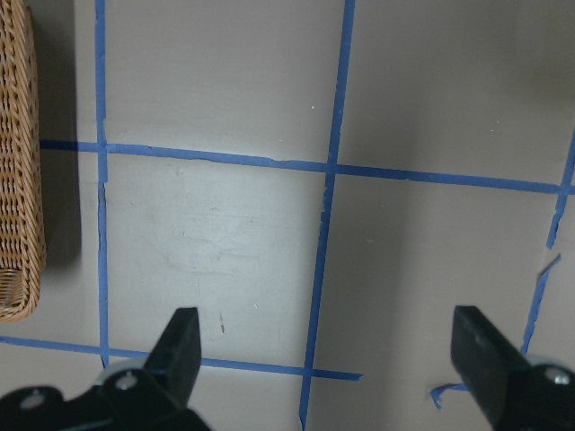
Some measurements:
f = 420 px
Question: Which is nearer to the camera, would you say: the spot at [521, 56] or the spot at [84, 378]?
Answer: the spot at [521, 56]

Question: what is distance of the spot at [256, 39] to the camera
Answer: 416 mm

Question: Is the spot at [249, 146] nearer than 200 mm to the camera or not? Write 1 for yes and 0 for no.
Answer: 0

Question: Is the spot at [409, 47] less than 1000 mm out from the lens? Write 1 for yes and 0 for no.
Answer: 1

Question: Checking: how far is the spot at [135, 243] from my camera right now?
Answer: 455 mm

Question: Is the spot at [25, 187] less than 200 mm from the camera? Write 1 for yes and 0 for no.
Answer: 0

